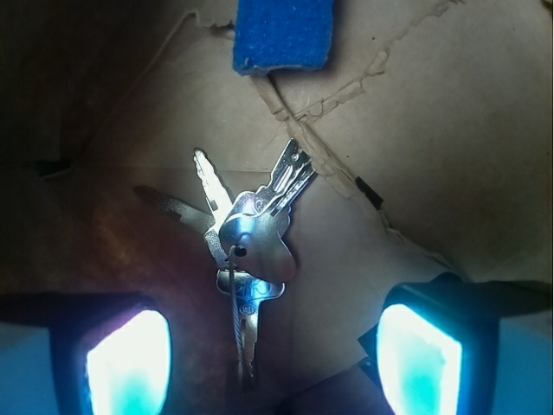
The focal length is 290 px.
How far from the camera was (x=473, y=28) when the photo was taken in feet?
0.298

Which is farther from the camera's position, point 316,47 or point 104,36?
point 104,36

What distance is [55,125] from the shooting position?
0.109m

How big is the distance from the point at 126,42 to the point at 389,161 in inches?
4.45

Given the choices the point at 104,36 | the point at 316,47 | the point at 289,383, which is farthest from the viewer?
the point at 289,383

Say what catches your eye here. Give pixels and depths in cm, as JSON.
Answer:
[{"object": "silver keys", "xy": [252, 246], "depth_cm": 11.7}, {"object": "blue block", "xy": [285, 35], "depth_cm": 8.4}]

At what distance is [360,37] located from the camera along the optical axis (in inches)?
3.92

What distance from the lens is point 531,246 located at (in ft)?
0.327

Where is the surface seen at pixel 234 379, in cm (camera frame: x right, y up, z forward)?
(-1.3, -7.8, 12.9)

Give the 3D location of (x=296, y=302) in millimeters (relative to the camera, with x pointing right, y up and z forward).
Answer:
(14, -39, 121)

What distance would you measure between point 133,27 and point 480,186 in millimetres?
146

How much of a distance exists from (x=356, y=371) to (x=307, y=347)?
2.4 centimetres

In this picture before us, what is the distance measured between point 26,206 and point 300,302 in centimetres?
11.1

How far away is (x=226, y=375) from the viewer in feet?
0.424

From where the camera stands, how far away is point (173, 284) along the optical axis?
130 millimetres

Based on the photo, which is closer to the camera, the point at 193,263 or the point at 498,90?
the point at 498,90

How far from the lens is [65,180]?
0.128 metres

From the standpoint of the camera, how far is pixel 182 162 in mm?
121
